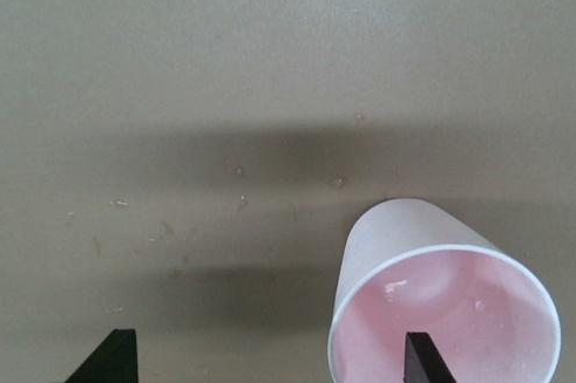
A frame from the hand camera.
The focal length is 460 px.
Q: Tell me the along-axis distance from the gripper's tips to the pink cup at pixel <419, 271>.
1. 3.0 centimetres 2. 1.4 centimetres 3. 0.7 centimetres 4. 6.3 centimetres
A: 4. 6.3 centimetres
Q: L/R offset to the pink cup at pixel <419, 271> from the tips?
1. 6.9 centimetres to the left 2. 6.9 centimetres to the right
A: 2. 6.9 centimetres to the right
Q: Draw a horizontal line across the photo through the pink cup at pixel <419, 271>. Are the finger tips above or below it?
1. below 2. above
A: 1. below
